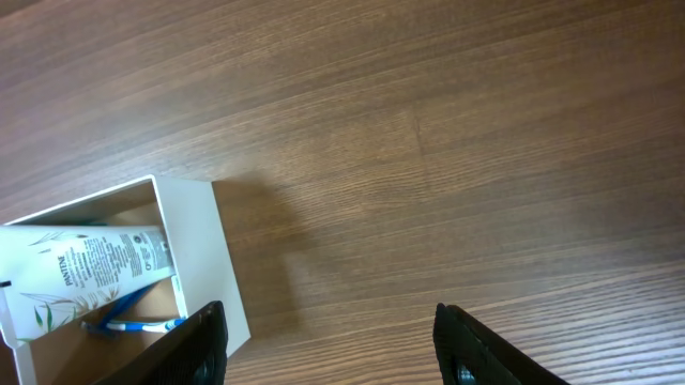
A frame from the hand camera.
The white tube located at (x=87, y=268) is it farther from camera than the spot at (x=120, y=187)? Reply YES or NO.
NO.
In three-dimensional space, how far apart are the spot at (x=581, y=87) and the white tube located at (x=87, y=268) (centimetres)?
46.7 centimetres.
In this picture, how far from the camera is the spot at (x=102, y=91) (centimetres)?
43.6 centimetres.
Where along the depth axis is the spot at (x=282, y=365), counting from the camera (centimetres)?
38.6 centimetres.
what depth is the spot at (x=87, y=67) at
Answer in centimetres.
44.0 centimetres.
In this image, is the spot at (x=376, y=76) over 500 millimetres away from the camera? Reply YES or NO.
NO.
